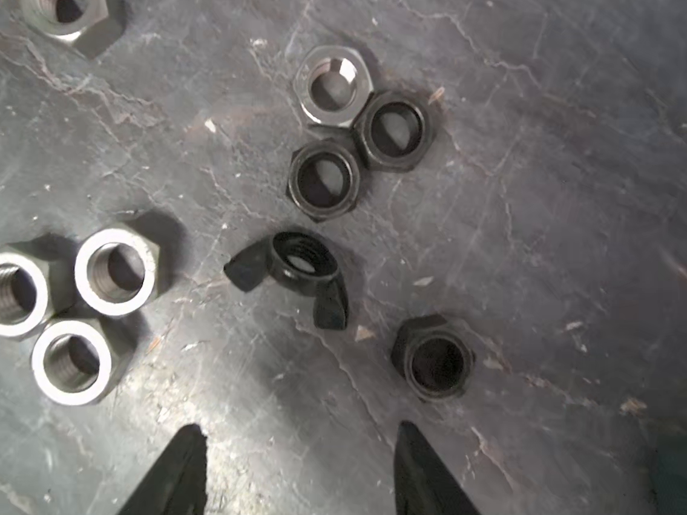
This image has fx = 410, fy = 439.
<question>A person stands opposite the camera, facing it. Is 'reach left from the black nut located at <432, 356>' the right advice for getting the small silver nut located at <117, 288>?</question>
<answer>no</answer>
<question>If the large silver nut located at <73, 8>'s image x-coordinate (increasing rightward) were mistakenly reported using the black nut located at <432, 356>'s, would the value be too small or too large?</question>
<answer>too large</answer>
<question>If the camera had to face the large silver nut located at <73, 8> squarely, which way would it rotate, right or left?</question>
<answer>left</answer>
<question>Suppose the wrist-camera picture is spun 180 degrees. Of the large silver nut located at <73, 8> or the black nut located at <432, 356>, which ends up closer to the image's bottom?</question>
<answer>the large silver nut</answer>
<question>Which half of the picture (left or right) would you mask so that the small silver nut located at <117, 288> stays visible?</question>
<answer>right</answer>
